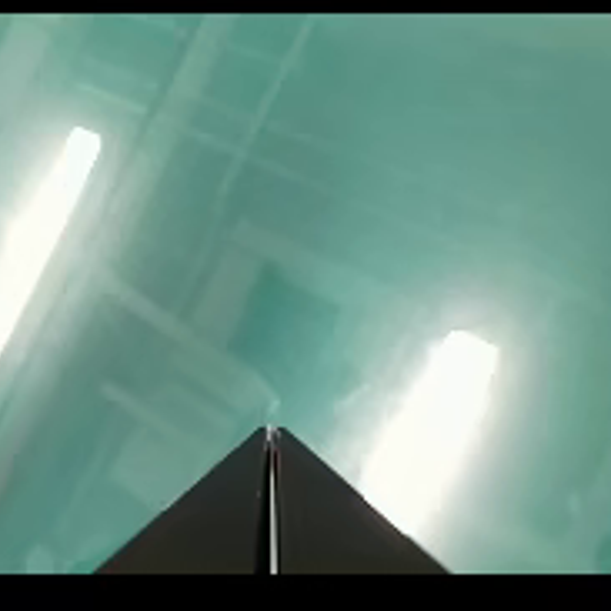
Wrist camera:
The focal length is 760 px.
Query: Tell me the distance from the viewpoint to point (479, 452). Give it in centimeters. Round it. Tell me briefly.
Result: The z-distance from the camera to point (479, 452) is 43 cm.
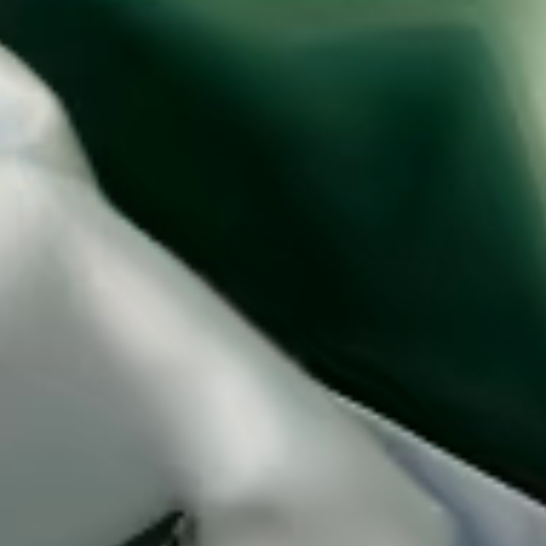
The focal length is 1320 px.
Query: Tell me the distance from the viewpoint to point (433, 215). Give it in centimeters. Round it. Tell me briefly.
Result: The z-distance from the camera to point (433, 215) is 17 cm.
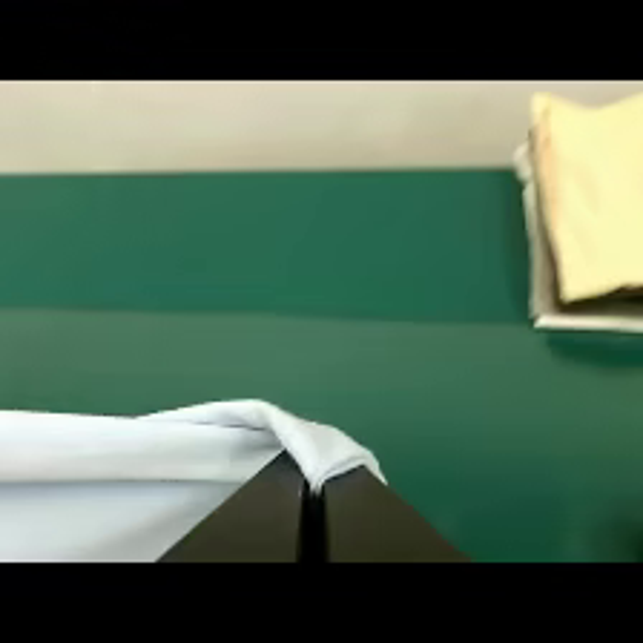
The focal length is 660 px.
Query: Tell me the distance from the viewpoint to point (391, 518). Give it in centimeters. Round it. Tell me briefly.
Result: The z-distance from the camera to point (391, 518) is 12 cm.
